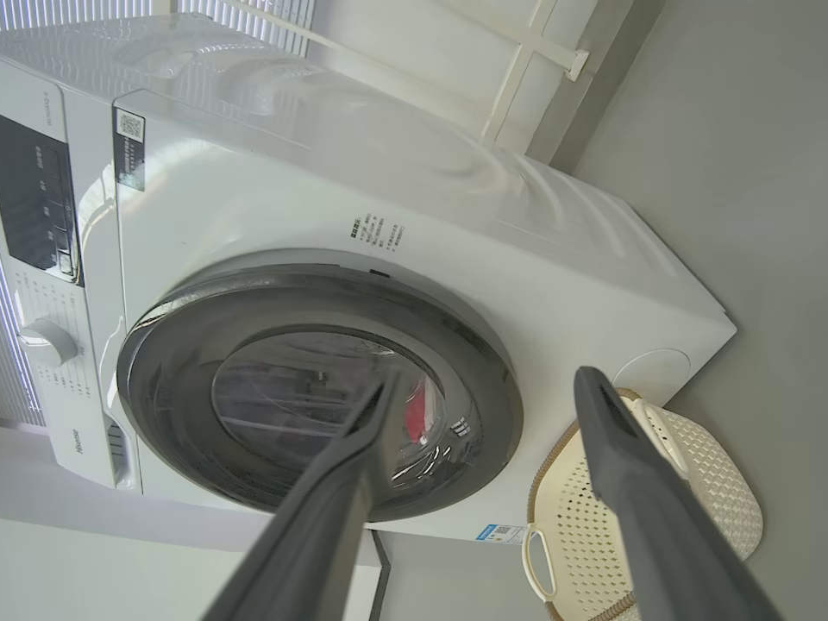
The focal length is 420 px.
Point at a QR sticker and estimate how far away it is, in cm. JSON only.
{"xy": [131, 147], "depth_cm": 34.6}
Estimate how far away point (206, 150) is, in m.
0.351
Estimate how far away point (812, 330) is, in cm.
47.7
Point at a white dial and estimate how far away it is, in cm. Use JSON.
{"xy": [50, 342], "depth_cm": 45.3}
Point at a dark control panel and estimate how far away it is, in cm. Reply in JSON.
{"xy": [34, 199], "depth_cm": 37.0}
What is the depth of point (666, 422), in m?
0.493
